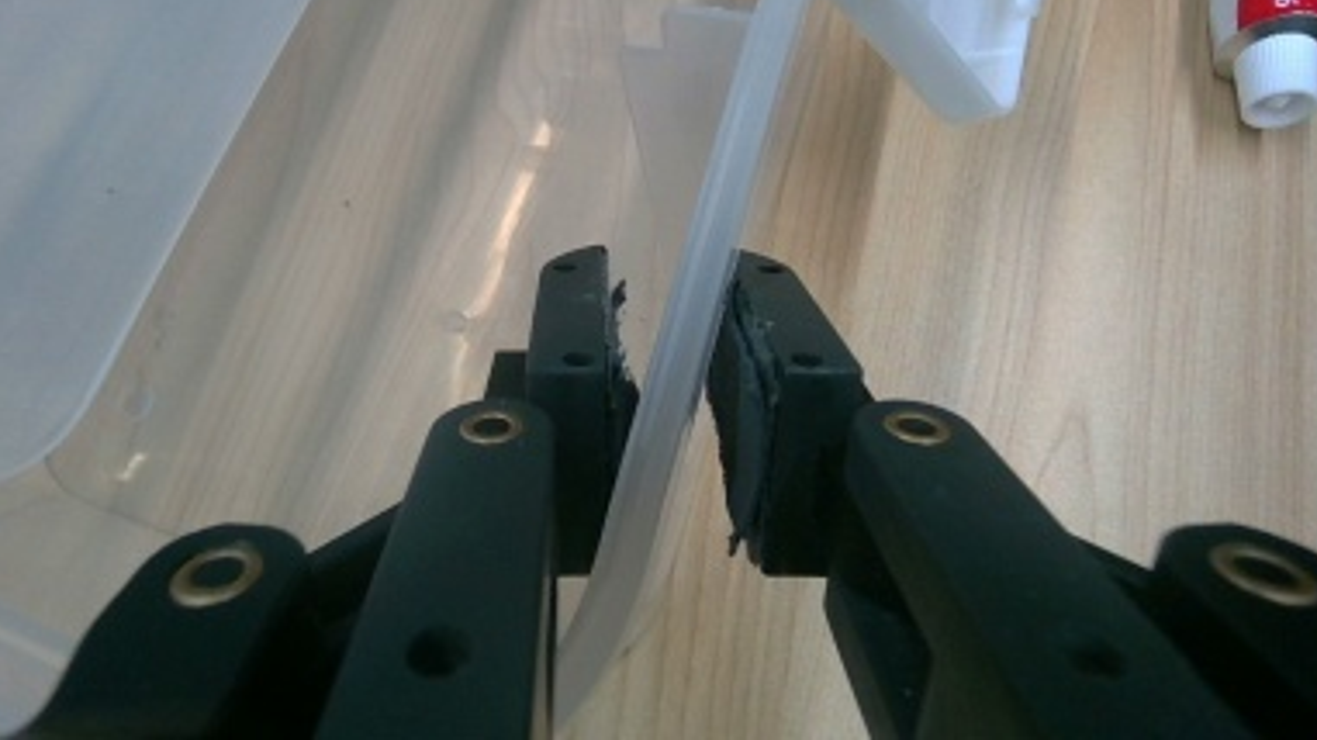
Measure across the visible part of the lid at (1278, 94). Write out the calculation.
True span ≈ 2.0 cm
Edge pixels: (1278, 36), (1278, 126)
Apparent span = 126 − 36 = 90 px
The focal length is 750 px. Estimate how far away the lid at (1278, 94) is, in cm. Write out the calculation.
Depth = focal length × true span ÷ apparent span = 750 × 2.0 ÷ 90 = 16.7 cm
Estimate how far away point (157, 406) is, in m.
0.198
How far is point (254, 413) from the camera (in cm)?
19.3
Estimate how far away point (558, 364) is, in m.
0.085
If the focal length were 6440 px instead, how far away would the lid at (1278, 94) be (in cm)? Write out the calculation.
Depth = focal length × true span ÷ apparent span = 6440 × 2.0 ÷ 90 = 143.1 cm
